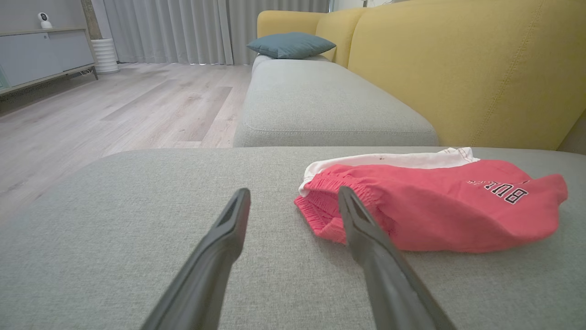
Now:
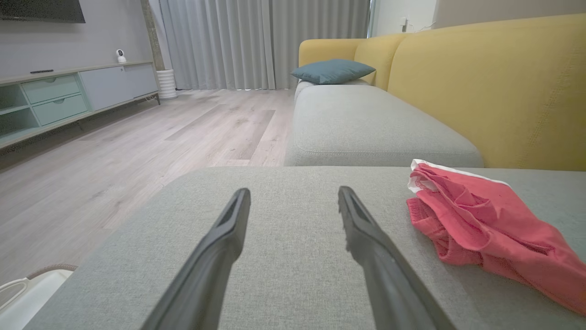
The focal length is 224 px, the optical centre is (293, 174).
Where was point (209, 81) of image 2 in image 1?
[158, 54]
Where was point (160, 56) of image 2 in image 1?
[96, 22]
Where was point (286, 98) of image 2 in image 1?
[245, 74]
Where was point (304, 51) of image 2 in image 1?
[262, 22]
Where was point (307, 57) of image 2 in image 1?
[266, 28]
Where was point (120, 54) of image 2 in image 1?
[43, 18]
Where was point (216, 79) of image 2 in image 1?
[165, 52]
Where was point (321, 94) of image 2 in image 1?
[278, 68]
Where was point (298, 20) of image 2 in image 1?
out of view
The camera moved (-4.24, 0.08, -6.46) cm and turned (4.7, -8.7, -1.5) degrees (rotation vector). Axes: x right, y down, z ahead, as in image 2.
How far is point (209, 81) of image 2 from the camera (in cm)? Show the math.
Match in image 1: (158, 54)
Lens distortion: small
Without the rotation = (158, 54) rotated by (-4.7, 8.7, 1.5) degrees = (207, 82)
Shift in x = 207 - 209 = -2 px, too small to triangulate
Depth by eye ~ 365.2 cm
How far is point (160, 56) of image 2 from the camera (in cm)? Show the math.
Match in image 1: (96, 22)
Lens distortion: too large to triangulate
Depth by eye ~ 289.5 cm
